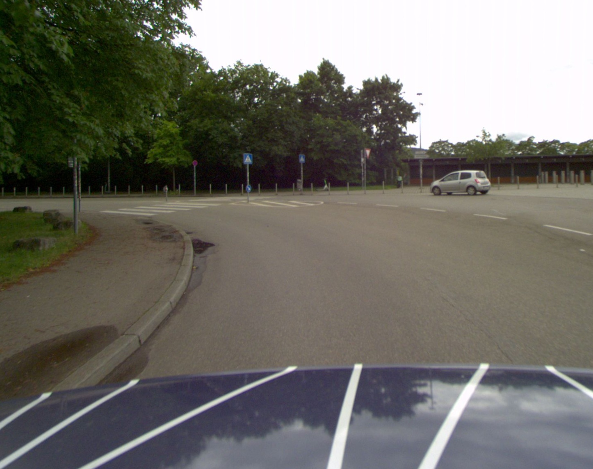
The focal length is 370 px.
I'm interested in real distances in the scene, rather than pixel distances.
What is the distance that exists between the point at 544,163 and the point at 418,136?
15.2 meters

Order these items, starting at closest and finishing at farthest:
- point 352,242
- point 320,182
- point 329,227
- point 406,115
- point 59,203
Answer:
point 352,242 → point 329,227 → point 59,203 → point 406,115 → point 320,182

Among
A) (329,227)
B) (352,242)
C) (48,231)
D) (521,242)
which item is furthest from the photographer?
(48,231)

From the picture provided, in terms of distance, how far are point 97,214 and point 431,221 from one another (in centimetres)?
1784

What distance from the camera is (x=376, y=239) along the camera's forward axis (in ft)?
30.4

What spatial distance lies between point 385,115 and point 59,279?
126 feet

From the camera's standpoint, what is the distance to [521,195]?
17.9 meters

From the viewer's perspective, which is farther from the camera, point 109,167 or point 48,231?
point 109,167

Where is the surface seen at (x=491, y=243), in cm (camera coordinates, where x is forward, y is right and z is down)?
(773, 431, 22)

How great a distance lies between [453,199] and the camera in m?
17.8

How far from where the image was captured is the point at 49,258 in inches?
335

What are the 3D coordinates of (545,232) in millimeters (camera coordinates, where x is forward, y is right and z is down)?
(8255, 6025, -2)

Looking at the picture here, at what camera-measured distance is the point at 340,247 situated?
864 centimetres

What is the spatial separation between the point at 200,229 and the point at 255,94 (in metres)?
25.0

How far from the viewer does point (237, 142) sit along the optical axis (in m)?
34.6

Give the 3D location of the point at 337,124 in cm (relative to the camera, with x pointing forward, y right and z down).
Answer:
(3595, 421, -1092)

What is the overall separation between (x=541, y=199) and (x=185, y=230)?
594 inches

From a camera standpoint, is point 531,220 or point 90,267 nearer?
point 90,267

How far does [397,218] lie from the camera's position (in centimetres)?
1250

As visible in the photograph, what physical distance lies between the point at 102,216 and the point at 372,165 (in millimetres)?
26501

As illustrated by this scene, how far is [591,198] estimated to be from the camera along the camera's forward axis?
1474 cm

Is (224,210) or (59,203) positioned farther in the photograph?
(59,203)

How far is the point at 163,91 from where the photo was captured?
1057cm
